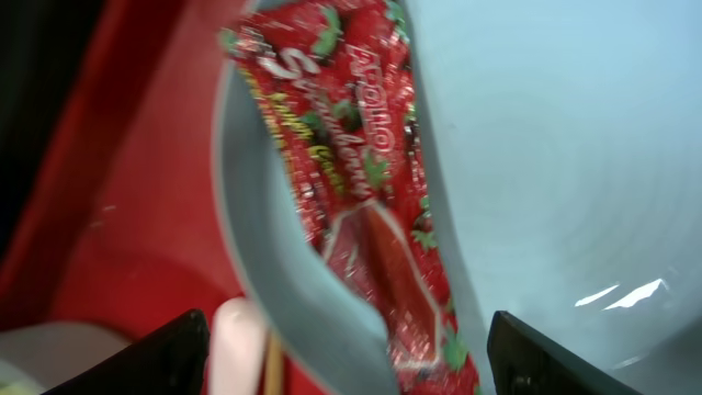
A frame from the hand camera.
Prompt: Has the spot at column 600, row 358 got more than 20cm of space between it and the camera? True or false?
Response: false

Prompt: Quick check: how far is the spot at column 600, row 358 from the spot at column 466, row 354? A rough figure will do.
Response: 5cm

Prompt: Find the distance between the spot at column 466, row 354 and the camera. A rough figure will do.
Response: 11cm

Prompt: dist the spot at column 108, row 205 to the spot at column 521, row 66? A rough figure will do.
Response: 17cm

